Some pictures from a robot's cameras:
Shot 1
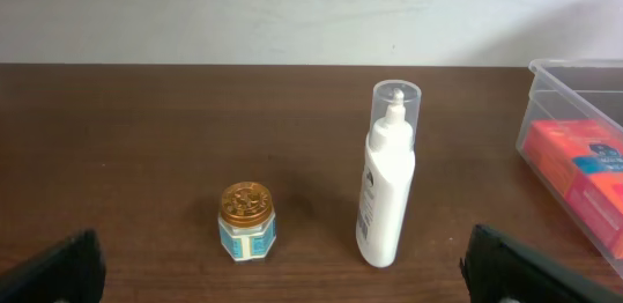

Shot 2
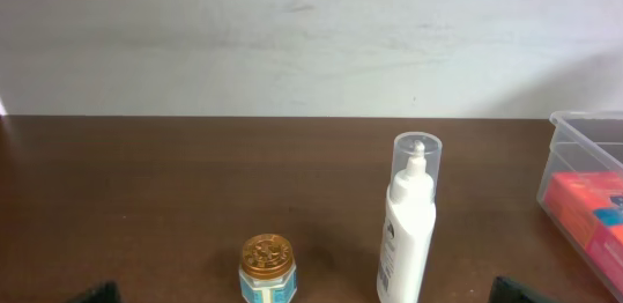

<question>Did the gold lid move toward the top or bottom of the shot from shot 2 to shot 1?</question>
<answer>Top.</answer>
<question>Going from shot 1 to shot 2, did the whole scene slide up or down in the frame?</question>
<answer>Down.</answer>
